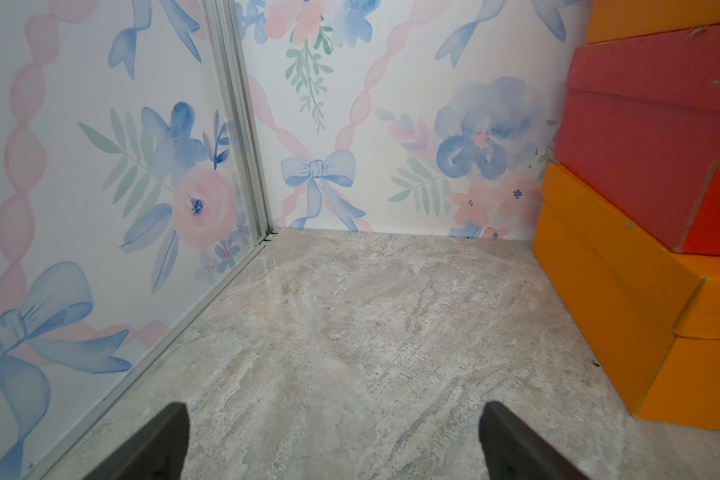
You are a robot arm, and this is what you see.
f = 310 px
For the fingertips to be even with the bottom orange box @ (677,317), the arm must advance 8.5 cm.
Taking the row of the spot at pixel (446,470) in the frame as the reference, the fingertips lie above it.
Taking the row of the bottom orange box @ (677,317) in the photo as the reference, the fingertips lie below it.
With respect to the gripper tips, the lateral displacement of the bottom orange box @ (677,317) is 20.9 cm to the right.
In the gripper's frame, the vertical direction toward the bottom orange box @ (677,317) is down.
